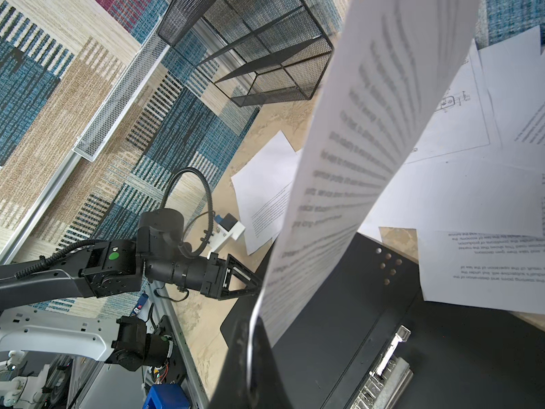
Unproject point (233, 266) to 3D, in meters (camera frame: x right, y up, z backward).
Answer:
(-0.065, -0.096, -0.373)

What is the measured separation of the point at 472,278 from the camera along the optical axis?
28.5 centimetres

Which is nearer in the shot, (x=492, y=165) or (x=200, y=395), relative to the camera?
(x=492, y=165)

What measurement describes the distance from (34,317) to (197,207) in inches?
21.17

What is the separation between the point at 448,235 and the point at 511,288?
0.241 feet

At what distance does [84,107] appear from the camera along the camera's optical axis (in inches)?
23.40

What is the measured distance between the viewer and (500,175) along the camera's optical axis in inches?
12.34

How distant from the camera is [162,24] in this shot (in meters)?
0.53

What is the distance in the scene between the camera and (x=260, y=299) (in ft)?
0.28

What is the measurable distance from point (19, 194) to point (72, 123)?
0.23 m

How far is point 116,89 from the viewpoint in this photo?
23.33 inches

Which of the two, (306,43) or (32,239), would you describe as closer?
(306,43)

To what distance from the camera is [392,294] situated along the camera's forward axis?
1.066 feet

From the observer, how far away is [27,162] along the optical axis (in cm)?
54.3

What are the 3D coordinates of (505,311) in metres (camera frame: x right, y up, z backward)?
(0.233, -0.101, -0.259)

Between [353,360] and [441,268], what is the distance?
156 millimetres

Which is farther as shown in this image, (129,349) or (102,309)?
(102,309)
